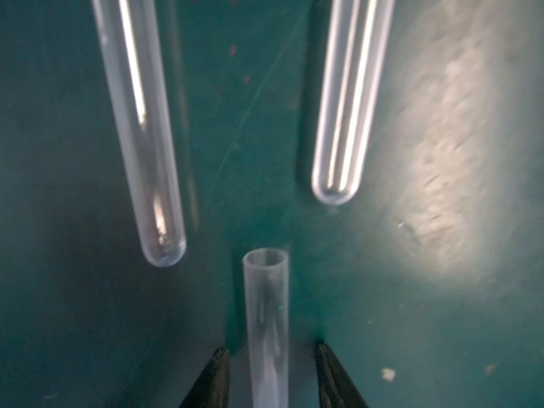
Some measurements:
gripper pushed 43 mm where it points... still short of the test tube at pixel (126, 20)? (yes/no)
no
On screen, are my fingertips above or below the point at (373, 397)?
above
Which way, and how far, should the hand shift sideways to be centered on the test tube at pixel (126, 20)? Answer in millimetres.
41 left
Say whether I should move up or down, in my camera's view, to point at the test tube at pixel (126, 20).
up
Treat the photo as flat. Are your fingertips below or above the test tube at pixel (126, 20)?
below
